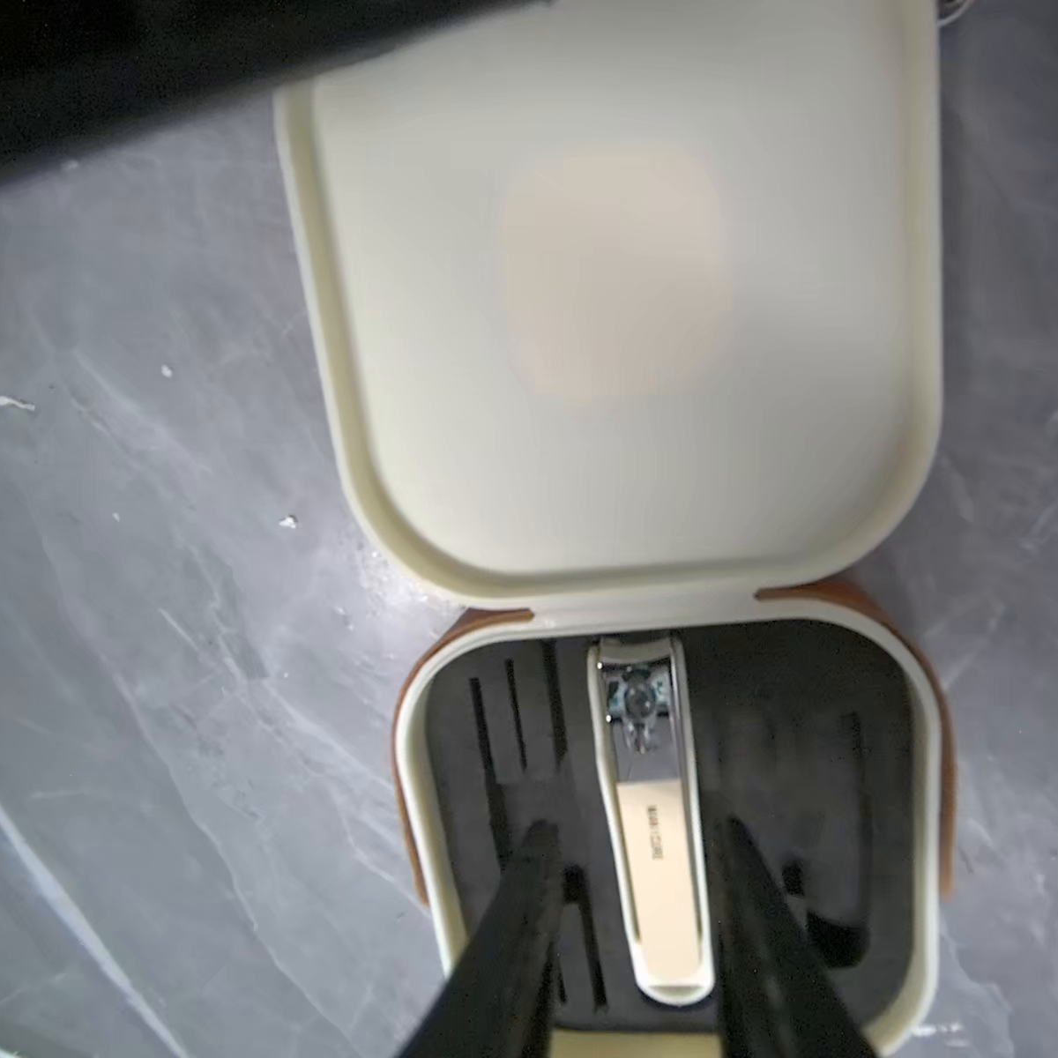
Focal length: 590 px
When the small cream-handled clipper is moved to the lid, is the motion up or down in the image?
up

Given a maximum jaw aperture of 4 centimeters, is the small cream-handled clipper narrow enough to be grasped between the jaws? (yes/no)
yes

